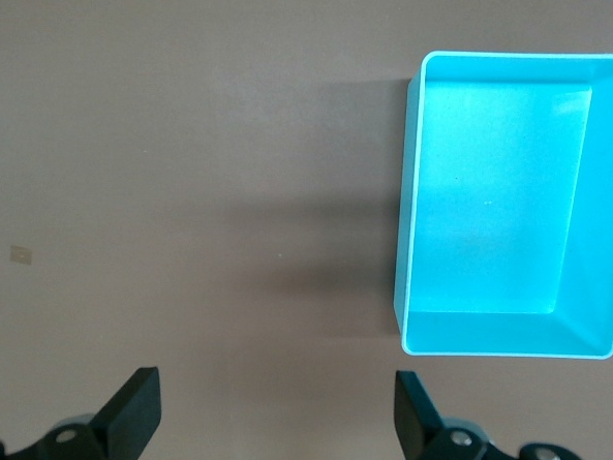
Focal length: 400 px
**Question:** the spot at pixel x=132, y=89 further than 46 inches from cam
(Y/N)
**Answer:** N

**Question:** In this picture, how far from the camera is the spot at pixel x=423, y=156?
**Answer:** Approximately 19.8 inches.

**Question:** How far does the camera sit from the spot at pixel x=476, y=304?
**Answer:** 21.2 inches or so.

